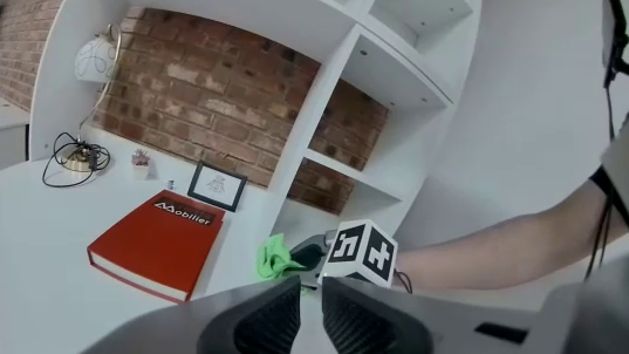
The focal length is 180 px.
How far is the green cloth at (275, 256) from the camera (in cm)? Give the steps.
True span ~ 6.3 cm
Endpoints: (256, 264), (289, 252)
Span in pixels = sqrt((289 - 256)**2 + (264 - 252)**2) = 35 px
Distance from the camera = focal length * true span / span in pixels = 180 * 6.3 / 35 = 32.4 cm
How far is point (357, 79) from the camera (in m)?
0.429
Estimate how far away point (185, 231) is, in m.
0.288
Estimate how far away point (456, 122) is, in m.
0.624
